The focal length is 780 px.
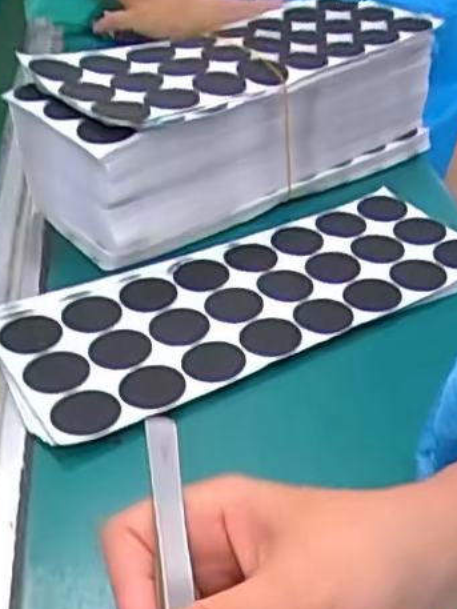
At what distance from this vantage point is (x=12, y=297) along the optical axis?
0.48m

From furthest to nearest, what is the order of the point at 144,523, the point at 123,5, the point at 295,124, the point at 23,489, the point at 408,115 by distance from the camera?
the point at 123,5 > the point at 408,115 > the point at 295,124 > the point at 23,489 > the point at 144,523

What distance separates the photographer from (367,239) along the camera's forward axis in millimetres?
533

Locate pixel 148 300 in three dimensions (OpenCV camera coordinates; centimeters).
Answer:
(-4.8, -0.2, 47.3)

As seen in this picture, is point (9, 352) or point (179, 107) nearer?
point (9, 352)

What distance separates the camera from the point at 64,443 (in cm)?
37.3

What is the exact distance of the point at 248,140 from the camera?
526mm

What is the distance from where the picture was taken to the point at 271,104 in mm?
518

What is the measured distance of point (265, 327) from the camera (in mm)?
452

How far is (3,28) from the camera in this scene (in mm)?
1015

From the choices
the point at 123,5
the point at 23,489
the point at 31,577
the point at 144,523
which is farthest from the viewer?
the point at 123,5

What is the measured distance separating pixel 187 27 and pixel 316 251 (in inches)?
19.84

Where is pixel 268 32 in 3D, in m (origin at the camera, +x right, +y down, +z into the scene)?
(0.031, -0.209, 0.605)

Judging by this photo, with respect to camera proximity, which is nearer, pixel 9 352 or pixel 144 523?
pixel 144 523

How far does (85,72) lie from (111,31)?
0.45 m

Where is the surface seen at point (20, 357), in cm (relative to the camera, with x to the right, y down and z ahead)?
(-11.3, 2.9, 42.6)

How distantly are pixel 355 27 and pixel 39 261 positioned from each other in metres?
0.31

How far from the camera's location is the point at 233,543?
0.802ft

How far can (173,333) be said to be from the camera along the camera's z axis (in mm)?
447

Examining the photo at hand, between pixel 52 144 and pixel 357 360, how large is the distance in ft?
0.75

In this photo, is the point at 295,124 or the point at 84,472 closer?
the point at 84,472

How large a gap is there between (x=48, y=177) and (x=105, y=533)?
331 mm

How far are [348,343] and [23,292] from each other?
0.20 metres
